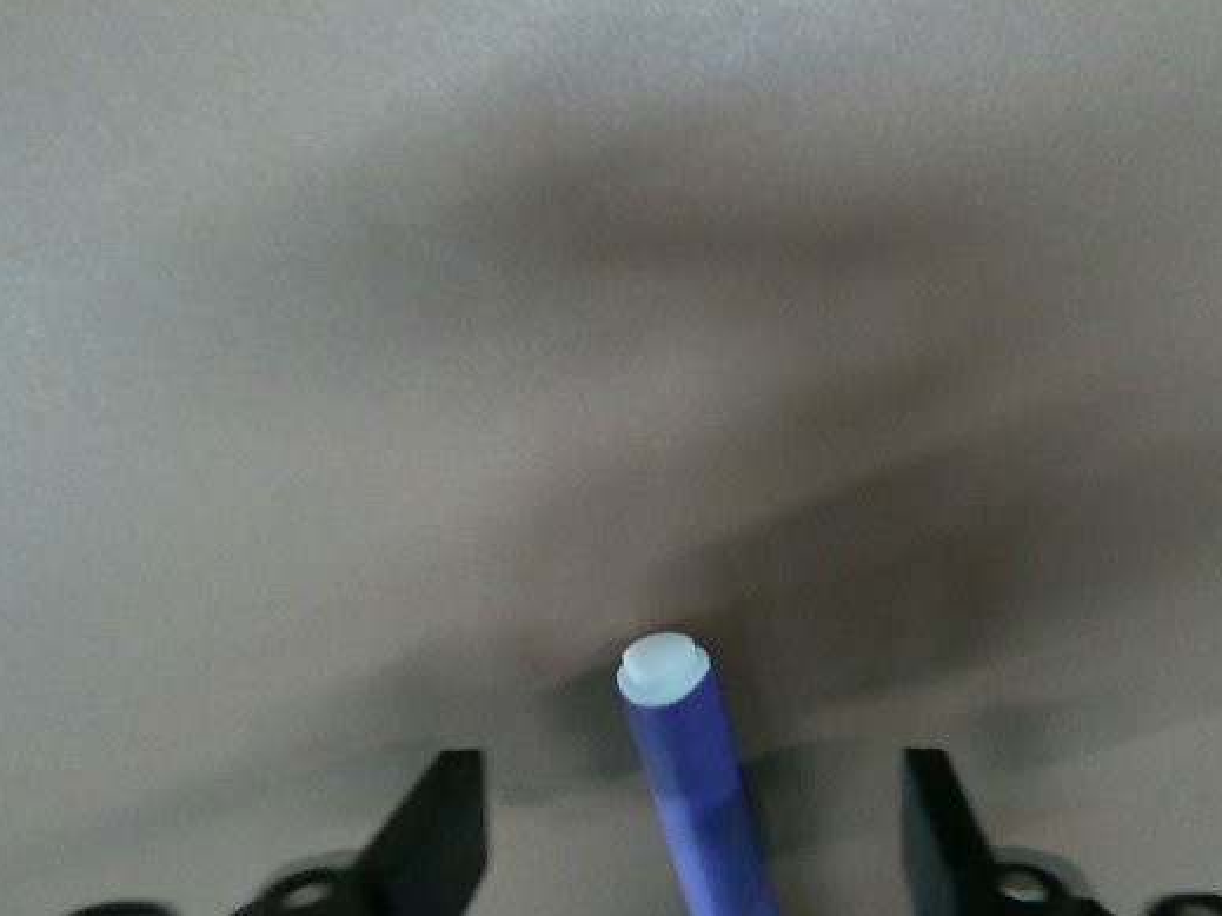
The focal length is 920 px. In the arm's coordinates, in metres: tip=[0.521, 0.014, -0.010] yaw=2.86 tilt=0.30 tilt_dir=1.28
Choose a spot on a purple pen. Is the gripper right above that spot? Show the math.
Purple pen: at (709, 820)
Spot straight below the gripper: (691, 785)
Gap right in the picture ~ 0.004 m
Gap up in the picture ~ 0.004 m
Picture right, in the arm's axes = (cos(yaw), sin(yaw)) = (cos(2.86), sin(2.86)) = (-0.961, 0.278)
Picture up, in the arm's axes = (-sin(yaw), cos(yaw)) = (-0.278, -0.961)
Move = gap right * picture right + gap up * picture up = 0.004 * (-0.961, 0.278) + 0.004 * (-0.278, -0.961) = (-0.005, -0.003) m
New position = tip + move = (0.521, 0.014) + (-0.005, -0.003) = (0.516, 0.011) m
Length of the move = sqrt((-0.005)**2 + (-0.003)**2) = 0.006 m
Lined up (within 0.02 m)? 0.006 < 0.02, so yes
